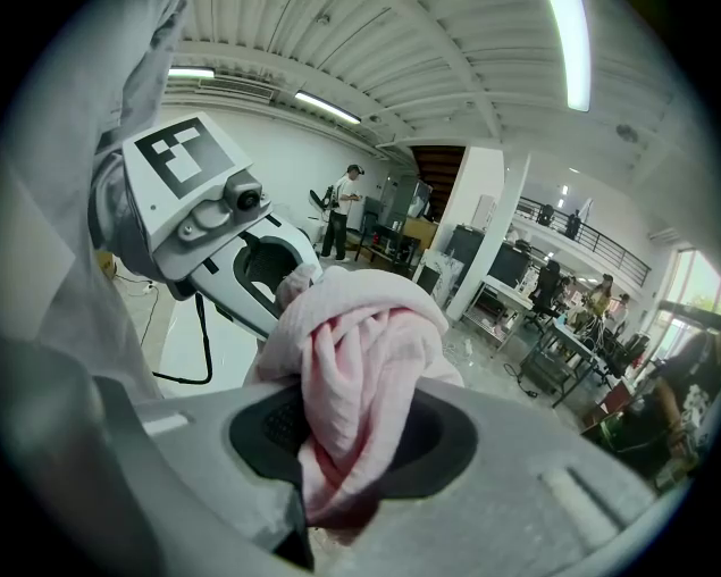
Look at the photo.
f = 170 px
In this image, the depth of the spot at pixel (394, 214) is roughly 11.2 feet.
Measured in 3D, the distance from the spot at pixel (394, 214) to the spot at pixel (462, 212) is 4.4 feet.
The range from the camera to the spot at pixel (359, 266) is 10.5 feet.
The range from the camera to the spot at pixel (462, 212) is 8.9 feet.
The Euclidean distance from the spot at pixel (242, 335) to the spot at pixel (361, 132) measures 14.8 feet.
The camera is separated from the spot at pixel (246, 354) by 2.7 feet.
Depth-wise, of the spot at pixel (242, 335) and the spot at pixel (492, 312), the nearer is the spot at pixel (242, 335).
